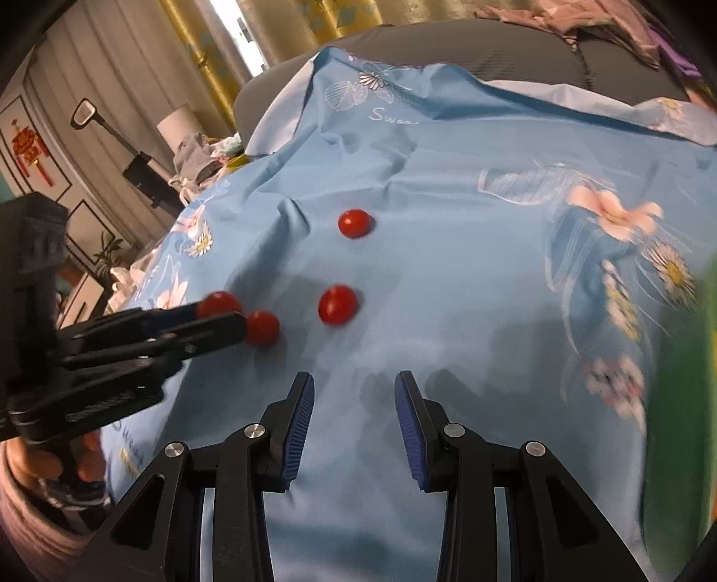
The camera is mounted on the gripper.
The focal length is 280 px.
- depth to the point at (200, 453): 0.065 m
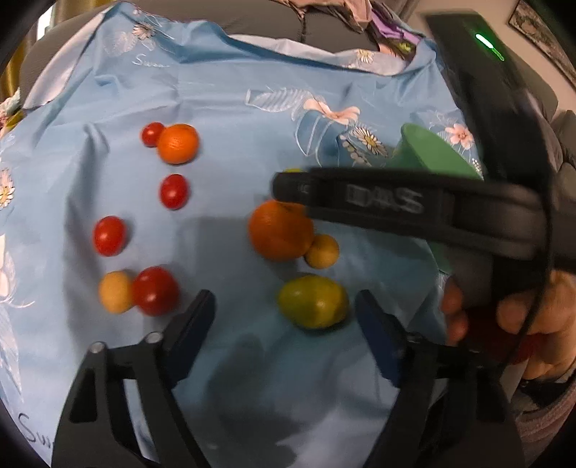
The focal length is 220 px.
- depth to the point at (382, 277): 0.170 m
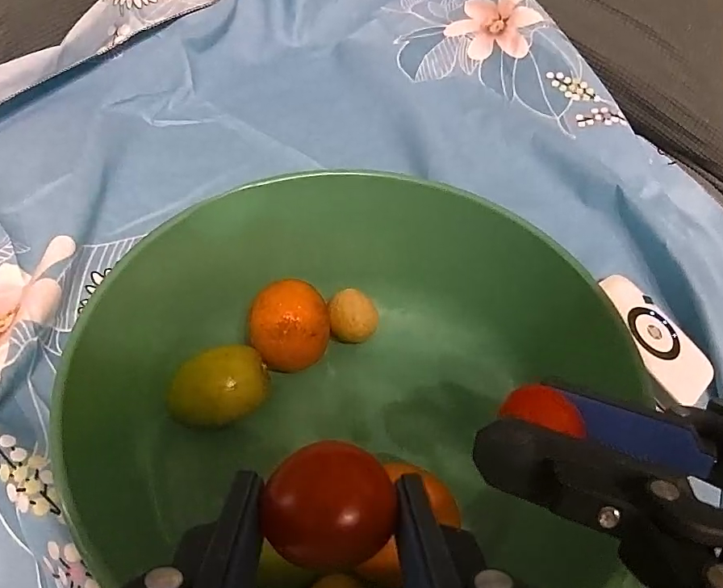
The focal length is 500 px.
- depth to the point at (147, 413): 0.185 m
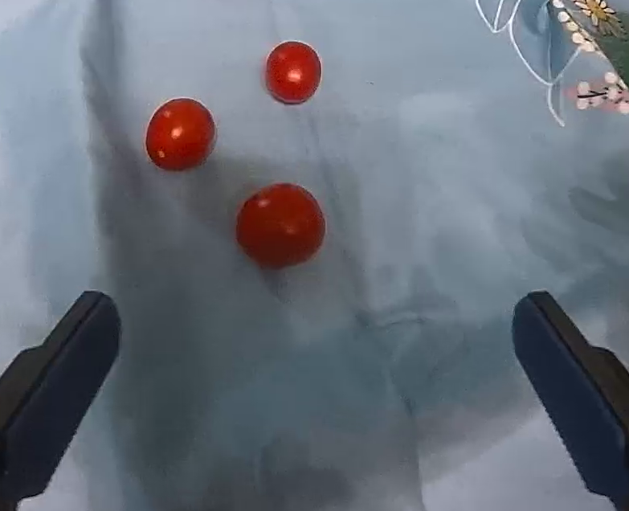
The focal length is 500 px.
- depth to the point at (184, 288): 0.173 m
